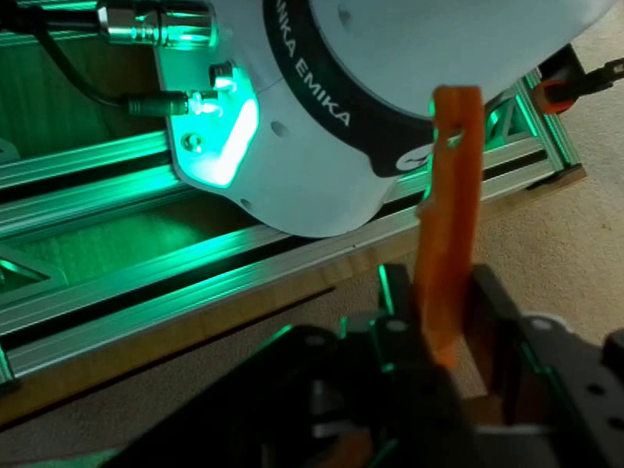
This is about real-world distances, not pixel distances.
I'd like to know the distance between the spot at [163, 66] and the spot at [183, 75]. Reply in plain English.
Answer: A string stretched from the spot at [163, 66] to the spot at [183, 75] would measure 0.7 in.
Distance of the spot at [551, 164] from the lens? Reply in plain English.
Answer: The distance from the camera to the spot at [551, 164] is 19.3 in.
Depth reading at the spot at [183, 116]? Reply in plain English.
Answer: The spot at [183, 116] appears at a camera distance of 13.8 in.
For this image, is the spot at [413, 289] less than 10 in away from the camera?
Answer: yes
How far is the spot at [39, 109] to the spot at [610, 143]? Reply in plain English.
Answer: The direct distance between the spot at [39, 109] and the spot at [610, 143] works out to 70.3 in.
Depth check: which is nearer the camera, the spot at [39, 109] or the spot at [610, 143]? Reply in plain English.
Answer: Looking at the spot at [39, 109] and the spot at [610, 143], the camera sits closer to the spot at [39, 109].
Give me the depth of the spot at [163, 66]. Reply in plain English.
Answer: The range from the camera to the spot at [163, 66] is 14.0 in.
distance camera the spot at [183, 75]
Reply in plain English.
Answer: The spot at [183, 75] appears at a camera distance of 13.7 in.
